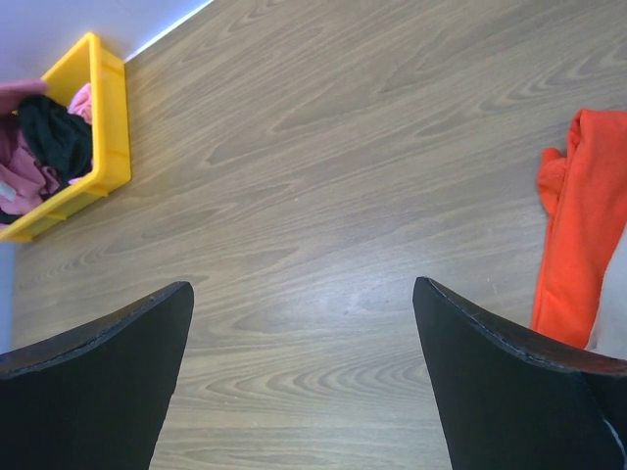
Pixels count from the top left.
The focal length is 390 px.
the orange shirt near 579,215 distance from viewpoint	25.1 cm.
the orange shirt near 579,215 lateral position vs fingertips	17.9 cm right.
